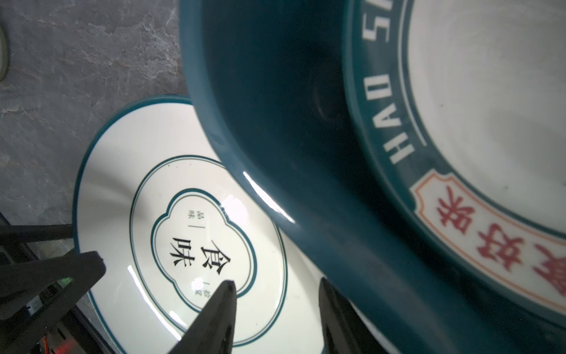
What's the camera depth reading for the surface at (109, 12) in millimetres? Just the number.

154

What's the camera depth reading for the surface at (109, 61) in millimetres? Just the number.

161

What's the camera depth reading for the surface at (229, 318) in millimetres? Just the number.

82

